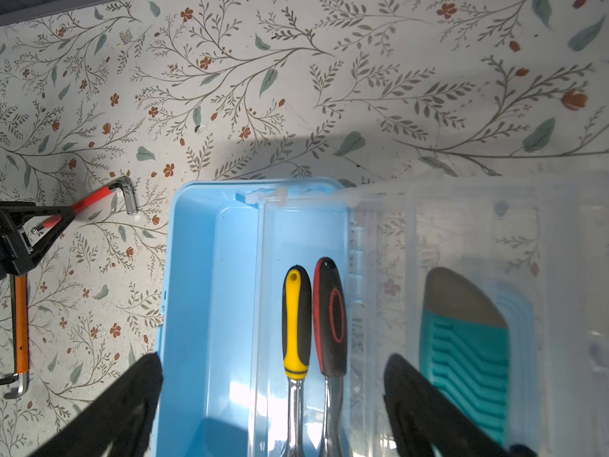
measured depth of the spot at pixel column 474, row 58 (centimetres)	25
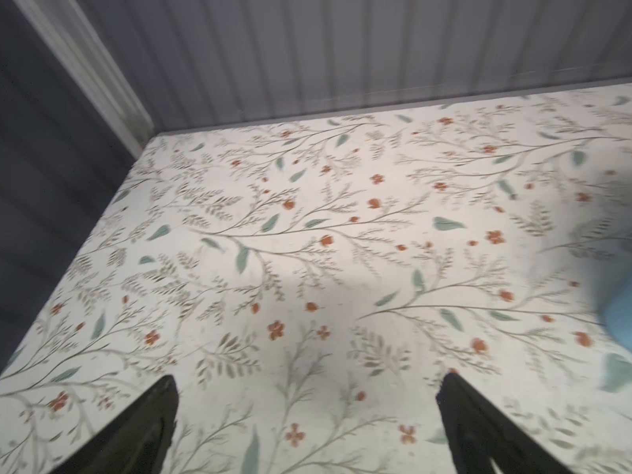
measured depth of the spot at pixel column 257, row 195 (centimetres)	36
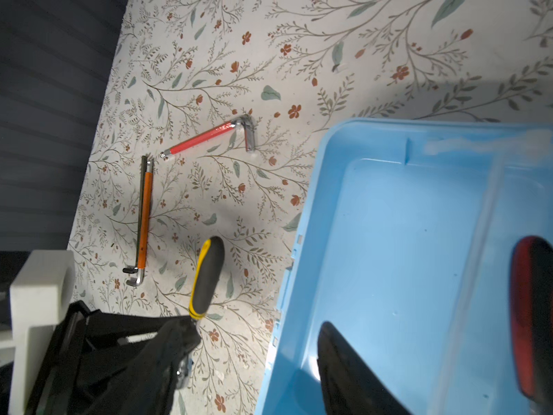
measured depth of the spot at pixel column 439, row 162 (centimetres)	21
